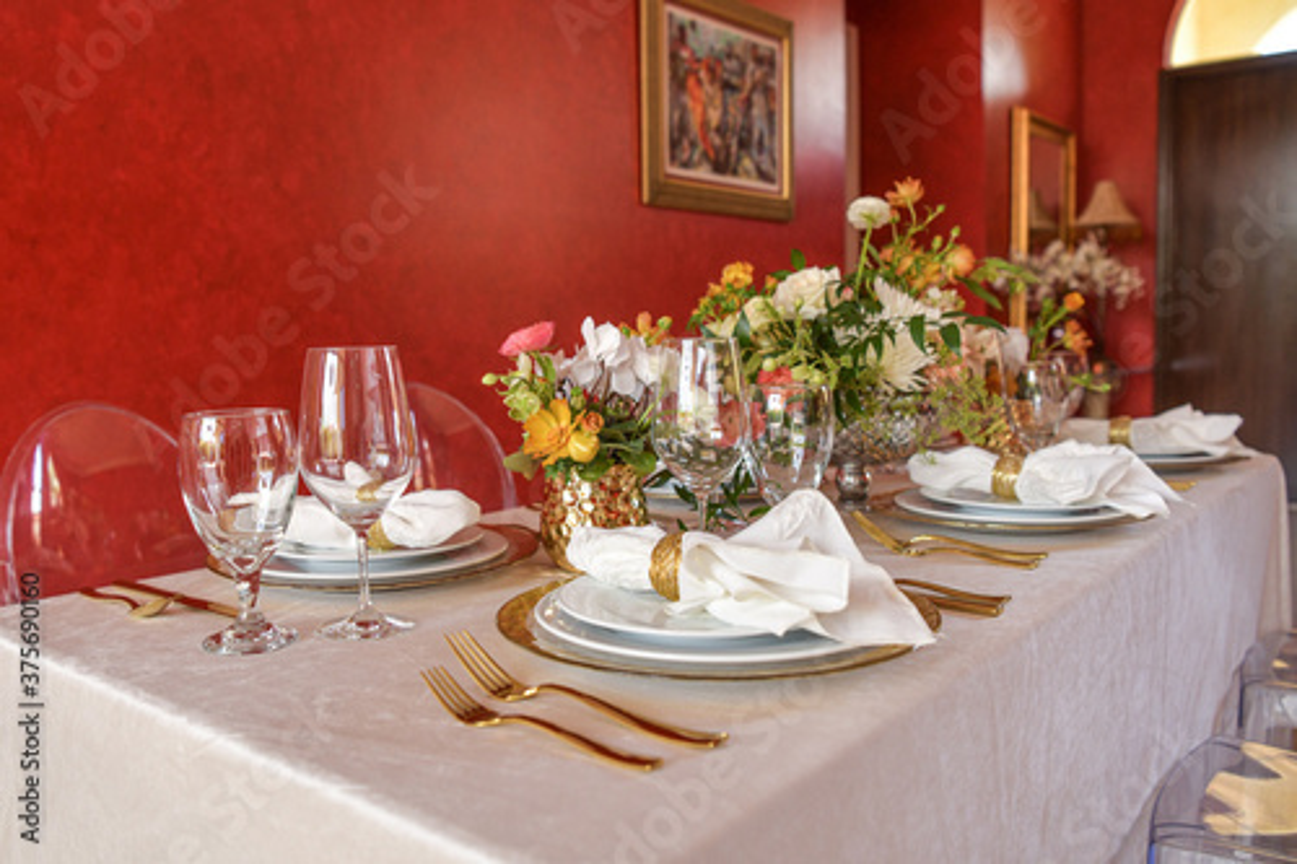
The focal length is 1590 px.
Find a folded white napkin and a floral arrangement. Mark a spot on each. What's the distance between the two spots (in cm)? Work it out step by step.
Folded white napkin: pixel (769, 574), depth ~ 113.8 cm
Floral arrangement: pixel (865, 312), depth ~ 178.5 cm
Offset in the image plane ~ 28.3 cm
Depth offset = 178.5 - 113.8 = 64.7 cm
Distance = sqrt(offset in the image plane**2 + depth offset**2) = sqrt(28.3**2 + 64.7**2) = 70.6 cm
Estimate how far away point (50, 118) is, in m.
2.438
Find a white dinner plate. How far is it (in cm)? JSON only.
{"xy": [683, 647], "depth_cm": 114.6}
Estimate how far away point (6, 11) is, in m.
2.367
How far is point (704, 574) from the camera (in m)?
1.172
